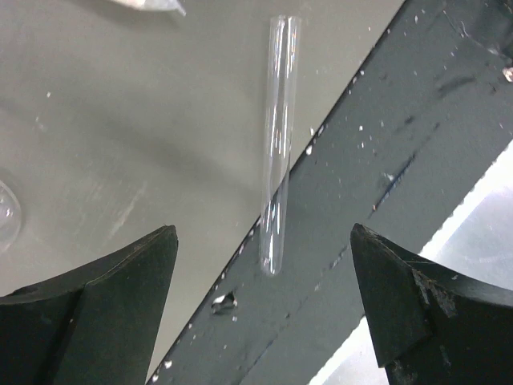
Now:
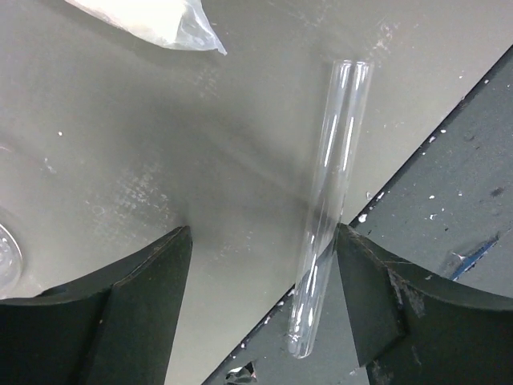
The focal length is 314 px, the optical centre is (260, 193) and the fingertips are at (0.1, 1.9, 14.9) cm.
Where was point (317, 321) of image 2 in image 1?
[282, 244]
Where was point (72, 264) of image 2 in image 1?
[66, 215]
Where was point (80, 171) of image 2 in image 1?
[68, 128]
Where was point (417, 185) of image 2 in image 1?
[348, 119]
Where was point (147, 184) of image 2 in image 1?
[128, 136]
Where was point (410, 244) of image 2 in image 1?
[350, 170]
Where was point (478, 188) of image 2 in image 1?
[395, 117]
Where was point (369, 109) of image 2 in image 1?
[303, 57]
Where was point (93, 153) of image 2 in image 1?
[78, 111]
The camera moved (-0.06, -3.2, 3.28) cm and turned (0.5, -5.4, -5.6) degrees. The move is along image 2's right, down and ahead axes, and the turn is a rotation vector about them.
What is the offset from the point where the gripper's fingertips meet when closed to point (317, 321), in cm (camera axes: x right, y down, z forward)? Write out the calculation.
In image 1: (282, 244)
Lens distortion: small
Without the rotation = (282, 244) rotated by (-0.5, 5.4, 5.6) degrees = (307, 251)
Shift in y = 251 - 321 = -70 px
Pixels from centre = 251 - 193 = 58 px
Depth = (focal length · move down - pixels from centre · move ahead) / shift = (314 · (-3.2) - 58 · 3.28) / (-70) = (-1004.8 - 190.24) / (-70) = -1195.04 / (-70) = 17.1 cm
Right of the camera = (x - centre x) · depth / focal length = (317 - 260) · 17.1 / 314 = 3.1 cm
Down from the camera = (y - centre y) · depth / focal length = (321 - 193) · 17.1 / 314 = 7.0 cm
From the fingertips = (right, down, depth) - fingertips = (3.1, 7.0, 17.1) - (0.1, 1.9, 14.9) = (3.0, 5.1, 2.2) cm
Between the fingers? no
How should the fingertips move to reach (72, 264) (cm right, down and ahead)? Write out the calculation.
In image 1: (66, 215)
Lens distortion: small
Without the rotation = (66, 215) rotated by (-0.5, 5.4, 5.6) degrees = (103, 200)
Shift in y = 200 - 264 = -64 px
Pixels from centre = 200 - 193 = 7 px
Depth = (focal length · move down - pixels from centre · move ahead) / shift = (314 · (-3.2) - 7 · 3.28) / (-64) = (-1004.8 - 22.96) / (-64) = -1027.76 / (-64) = 16.1 cm
Right of the camera = (x - centre x) · depth / focal length = (72 - 260) · 16.1 / 314 = -9.6 cm
Down from the camera = (y - centre y) · depth / focal length = (264 - 193) · 16.1 / 314 = 3.6 cm
From the fingertips = (right, down, depth) - fingertips = (-9.6, 3.6, 16.1) - (0.1, 1.9, 14.9) = (-9.7, 1.7, 1.2) cm
Between the fingers? no
